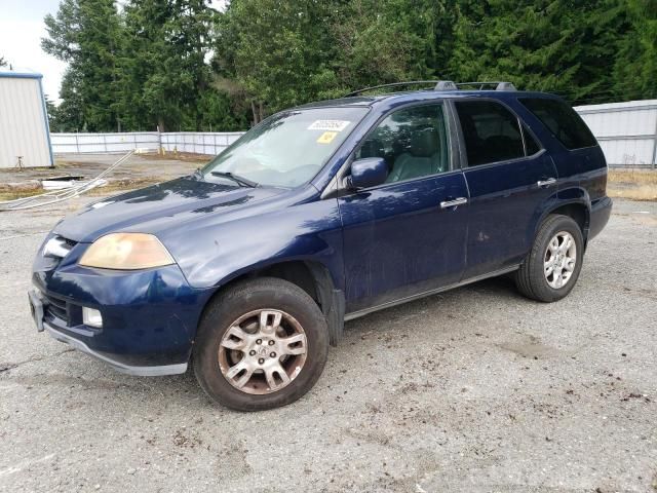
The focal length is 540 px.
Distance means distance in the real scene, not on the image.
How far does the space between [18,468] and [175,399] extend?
0.87 metres

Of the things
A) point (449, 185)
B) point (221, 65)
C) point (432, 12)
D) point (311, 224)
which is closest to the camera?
point (311, 224)

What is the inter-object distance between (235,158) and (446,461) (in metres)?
2.65

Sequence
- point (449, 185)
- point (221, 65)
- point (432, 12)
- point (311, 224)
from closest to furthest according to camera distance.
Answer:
point (311, 224), point (449, 185), point (432, 12), point (221, 65)

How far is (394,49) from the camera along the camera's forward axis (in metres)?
29.2

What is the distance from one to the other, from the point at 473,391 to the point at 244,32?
36.1 meters

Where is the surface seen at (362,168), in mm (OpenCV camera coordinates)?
(204, -461, 3184)

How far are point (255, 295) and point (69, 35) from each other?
72.2 metres

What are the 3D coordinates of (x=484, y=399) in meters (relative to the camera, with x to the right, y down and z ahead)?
(0.91, 0.89, 3.12)

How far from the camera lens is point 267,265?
2953 millimetres

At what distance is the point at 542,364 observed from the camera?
11.6ft

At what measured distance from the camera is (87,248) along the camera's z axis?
9.51 feet

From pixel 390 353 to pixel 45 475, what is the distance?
2180 mm

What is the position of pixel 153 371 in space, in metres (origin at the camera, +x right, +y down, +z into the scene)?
(-0.92, 0.65, 2.81)

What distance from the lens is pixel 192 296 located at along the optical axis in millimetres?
2732

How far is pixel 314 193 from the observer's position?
319cm

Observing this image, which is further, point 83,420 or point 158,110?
point 158,110

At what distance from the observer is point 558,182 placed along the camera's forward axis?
14.6ft

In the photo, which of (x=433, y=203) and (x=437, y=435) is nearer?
(x=437, y=435)

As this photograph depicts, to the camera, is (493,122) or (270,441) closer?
(270,441)

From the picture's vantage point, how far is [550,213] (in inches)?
178

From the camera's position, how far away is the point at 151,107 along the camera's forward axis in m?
50.9

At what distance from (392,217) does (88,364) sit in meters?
2.33
